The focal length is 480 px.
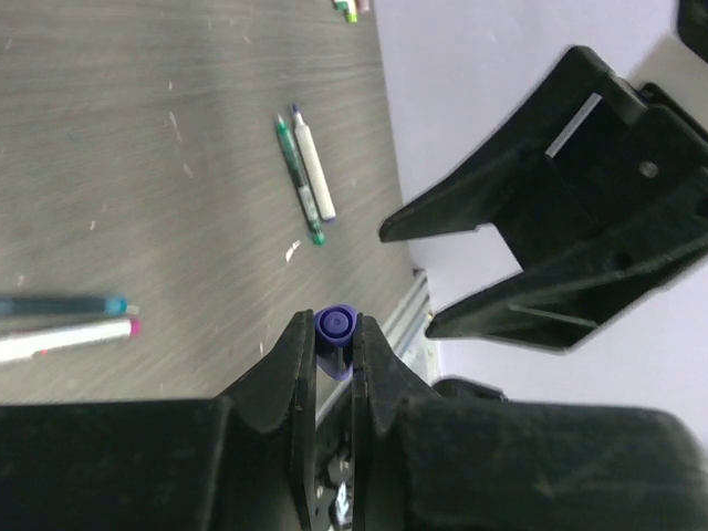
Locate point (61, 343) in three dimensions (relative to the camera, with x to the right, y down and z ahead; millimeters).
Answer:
(-135, 36, 215)

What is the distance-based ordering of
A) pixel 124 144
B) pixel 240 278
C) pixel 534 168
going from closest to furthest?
1. pixel 534 168
2. pixel 124 144
3. pixel 240 278

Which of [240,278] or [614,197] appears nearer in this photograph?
[614,197]

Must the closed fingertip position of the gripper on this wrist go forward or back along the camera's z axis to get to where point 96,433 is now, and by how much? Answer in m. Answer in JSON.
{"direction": "back", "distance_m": 0.117}

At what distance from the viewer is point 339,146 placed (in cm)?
48.7

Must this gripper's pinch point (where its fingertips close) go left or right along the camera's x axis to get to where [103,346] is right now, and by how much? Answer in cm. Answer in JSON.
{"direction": "left", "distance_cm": 12.4}

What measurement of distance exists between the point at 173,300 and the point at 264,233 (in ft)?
0.35

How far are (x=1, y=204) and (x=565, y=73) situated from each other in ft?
0.83

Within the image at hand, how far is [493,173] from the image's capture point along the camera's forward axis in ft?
0.75

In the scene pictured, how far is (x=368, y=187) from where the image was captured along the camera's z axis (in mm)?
554

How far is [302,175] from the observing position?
417 mm

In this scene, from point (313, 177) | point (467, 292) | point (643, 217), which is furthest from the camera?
point (467, 292)

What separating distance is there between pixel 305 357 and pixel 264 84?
321mm

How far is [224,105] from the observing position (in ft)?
1.09

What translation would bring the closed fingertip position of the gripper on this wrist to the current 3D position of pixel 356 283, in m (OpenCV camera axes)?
(0.010, 0.001, 0.374)

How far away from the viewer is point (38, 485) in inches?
1.19

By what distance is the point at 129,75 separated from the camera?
0.857ft

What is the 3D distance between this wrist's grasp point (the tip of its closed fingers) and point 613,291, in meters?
0.13

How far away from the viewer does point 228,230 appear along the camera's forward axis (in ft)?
1.10

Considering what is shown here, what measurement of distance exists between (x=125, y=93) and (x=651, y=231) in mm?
262

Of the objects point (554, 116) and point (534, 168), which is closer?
point (554, 116)

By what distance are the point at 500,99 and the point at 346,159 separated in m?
0.22

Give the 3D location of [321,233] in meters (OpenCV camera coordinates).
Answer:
(-0.030, -0.029, 0.441)

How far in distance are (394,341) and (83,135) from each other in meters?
0.45

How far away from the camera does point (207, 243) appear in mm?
316

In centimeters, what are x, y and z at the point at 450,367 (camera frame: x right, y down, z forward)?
(15.6, 16.5, 77.6)

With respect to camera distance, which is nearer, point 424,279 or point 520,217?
point 520,217
